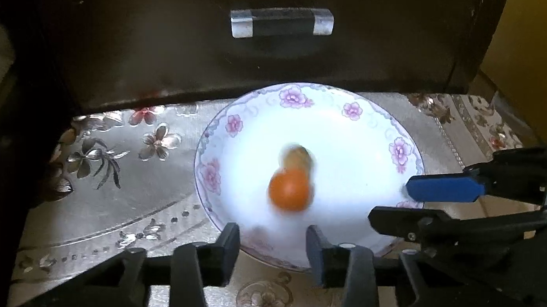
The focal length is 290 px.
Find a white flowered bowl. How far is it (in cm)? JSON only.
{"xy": [365, 155], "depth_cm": 25.1}
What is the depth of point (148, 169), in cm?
24.4
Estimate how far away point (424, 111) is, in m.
0.297
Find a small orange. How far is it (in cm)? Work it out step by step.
Location: (289, 187)
Edges: (268, 189), (310, 189)
Apparent size = 310 - 268 = 42 px
Actual size ≈ 3.1 cm
Distance = focal length · actual size / apparent size = 290 · 3.1 / 42 = 21.4 cm
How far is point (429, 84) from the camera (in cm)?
31.7
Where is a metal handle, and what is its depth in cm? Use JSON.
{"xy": [263, 21], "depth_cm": 22.2}
